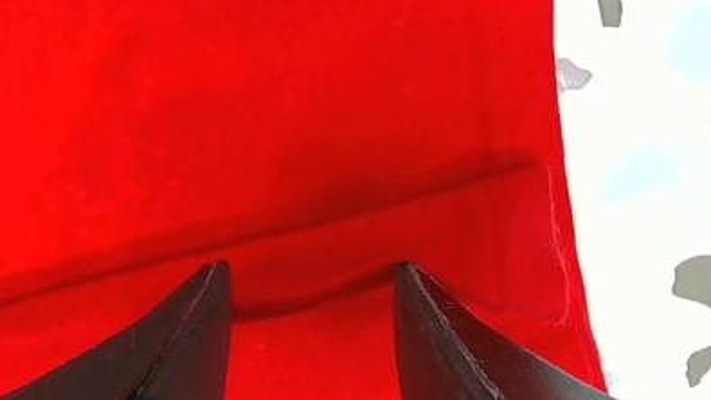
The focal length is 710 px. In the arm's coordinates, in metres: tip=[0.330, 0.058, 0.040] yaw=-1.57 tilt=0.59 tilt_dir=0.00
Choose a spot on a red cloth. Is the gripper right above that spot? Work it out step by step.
Red cloth: at (132, 18)
Going straight down, the gripper lands at: (310, 238)
Error right in the image: about -0.039 m
Error up in the image: about 0.053 m
Image right, in the arm's axes = (cos(yaw), sin(yaw)) = (cos(-1.57), sin(-1.57)) = (0.001, -1.000)
Image up, in the arm's axes = (-sin(yaw), cos(yaw)) = (1.000, 0.001)
Move = error right * image right + error up * image up = -0.039 * (0.001, -1.000) + 0.053 * (1.000, 0.001) = (0.053, 0.039) m
Goal = tip + move = (0.330, 0.058) + (0.053, 0.039) = (0.383, 0.097) m
Length of the move = sqrt(0.053^2 + 0.039^2) = 0.066 m
Lined up (within 0.02 m)? 0.066 >= 0.02, so no
